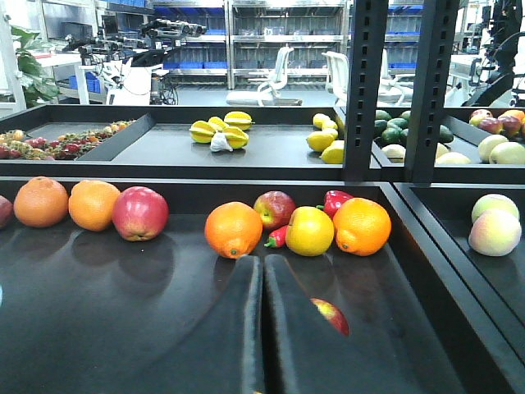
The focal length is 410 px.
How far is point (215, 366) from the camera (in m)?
0.066
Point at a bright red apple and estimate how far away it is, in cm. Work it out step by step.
Location: (141, 211)
Endpoints: (112, 213), (168, 213)
Size in pixels = 168 - 112 = 56 px
Real size: about 9.2 cm
Depth = focal length * real size / size in pixels = 410 * 9.2 / 56 = 67.4 cm
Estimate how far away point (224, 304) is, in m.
0.089
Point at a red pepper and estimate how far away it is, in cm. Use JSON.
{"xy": [277, 235], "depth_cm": 68.8}
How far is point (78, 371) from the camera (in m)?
0.449
